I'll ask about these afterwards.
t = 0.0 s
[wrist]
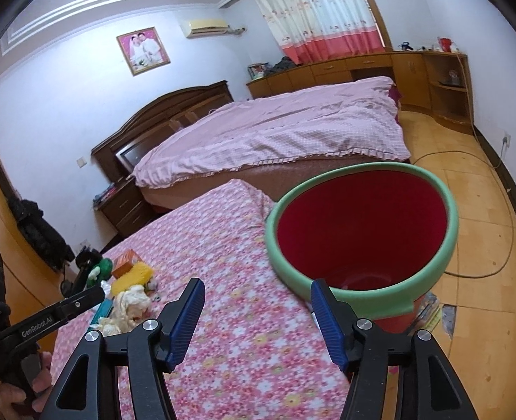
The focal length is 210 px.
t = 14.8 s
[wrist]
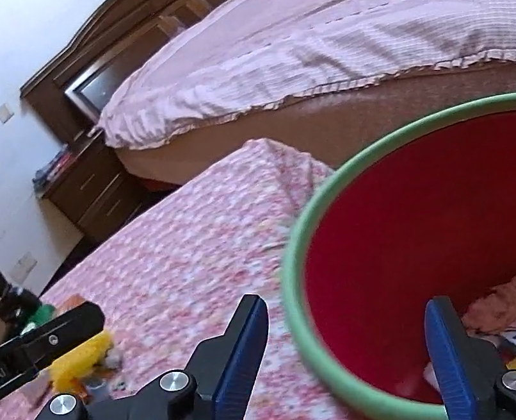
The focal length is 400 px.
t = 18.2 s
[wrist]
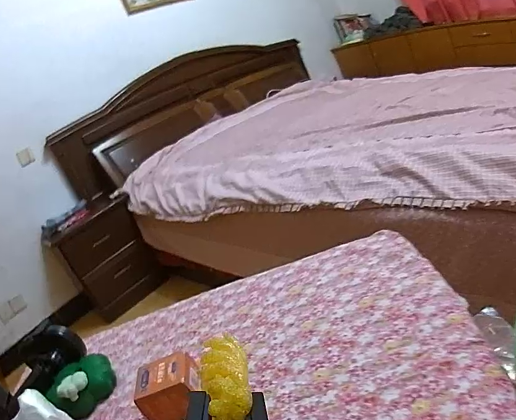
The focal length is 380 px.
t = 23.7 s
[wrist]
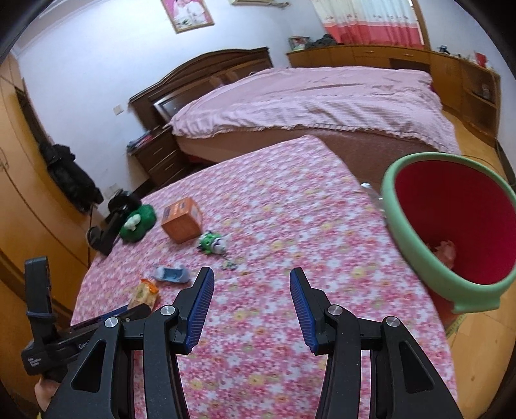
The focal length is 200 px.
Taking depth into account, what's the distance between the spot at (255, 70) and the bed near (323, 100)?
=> 2055 millimetres
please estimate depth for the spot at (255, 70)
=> 2103 millimetres
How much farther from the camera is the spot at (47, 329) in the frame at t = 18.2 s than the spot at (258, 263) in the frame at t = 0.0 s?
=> 155 millimetres
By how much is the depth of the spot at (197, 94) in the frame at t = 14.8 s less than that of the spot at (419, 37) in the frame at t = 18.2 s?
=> 1489 millimetres
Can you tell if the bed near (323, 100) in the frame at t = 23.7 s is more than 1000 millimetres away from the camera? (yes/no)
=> No
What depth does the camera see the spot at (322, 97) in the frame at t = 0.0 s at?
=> 1291 millimetres
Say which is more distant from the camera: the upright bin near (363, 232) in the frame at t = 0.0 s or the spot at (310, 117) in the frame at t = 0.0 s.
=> The spot at (310, 117) in the frame at t = 0.0 s
